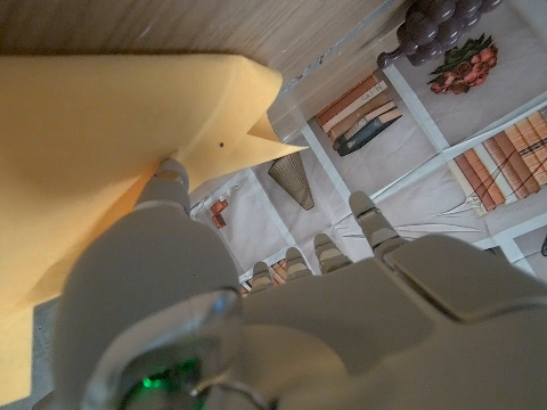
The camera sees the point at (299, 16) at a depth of 151 mm.
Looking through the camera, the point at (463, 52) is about 480 mm away.
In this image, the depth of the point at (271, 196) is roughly 551 mm.
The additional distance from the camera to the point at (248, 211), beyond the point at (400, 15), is 304 mm.
